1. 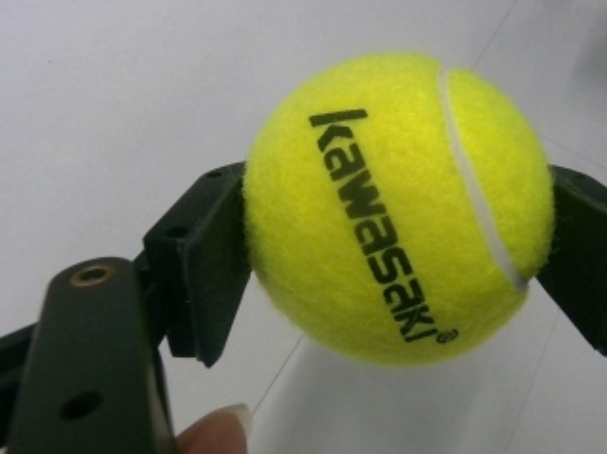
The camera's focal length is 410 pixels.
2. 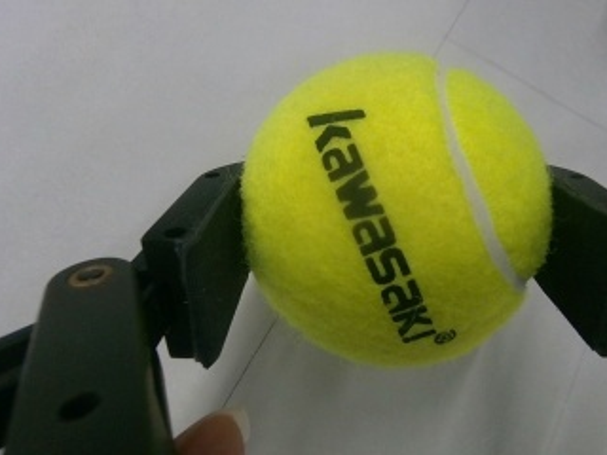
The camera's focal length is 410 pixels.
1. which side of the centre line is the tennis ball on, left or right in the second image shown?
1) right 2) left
1)
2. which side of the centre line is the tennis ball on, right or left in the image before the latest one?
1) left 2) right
2)
